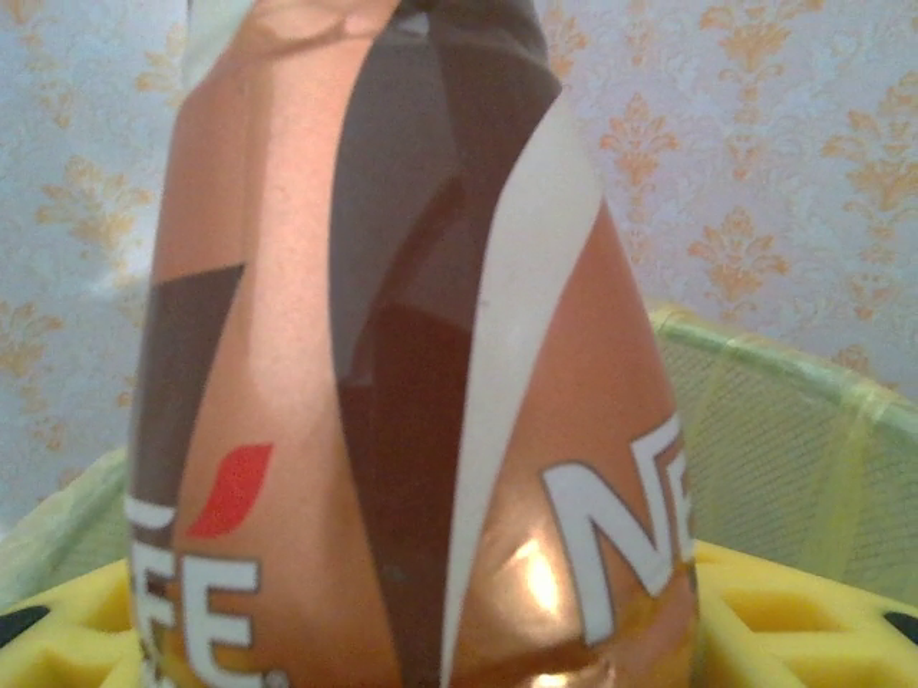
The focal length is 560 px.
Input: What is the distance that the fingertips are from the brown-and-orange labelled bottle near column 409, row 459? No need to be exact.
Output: 5cm
